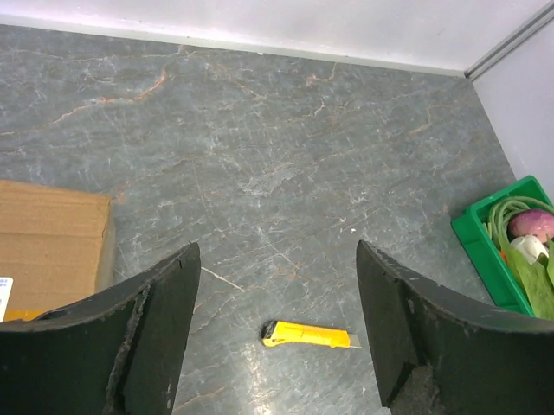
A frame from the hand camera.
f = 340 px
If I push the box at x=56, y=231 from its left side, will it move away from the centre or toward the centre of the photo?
toward the centre
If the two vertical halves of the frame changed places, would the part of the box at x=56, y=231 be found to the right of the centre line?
yes
